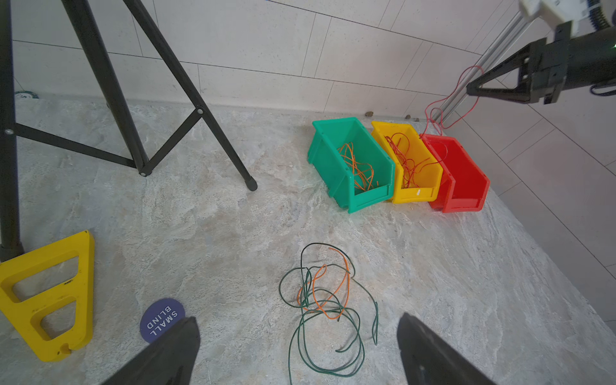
Project the centers of the blue disc and the yellow wedge onto the image's horizontal axis. Which end of the resulting interval, left or right, comes from the yellow wedge? Left
Sweeping a sheet leftward across the whole view, which ends up covered last: the blue disc or the yellow wedge? The yellow wedge
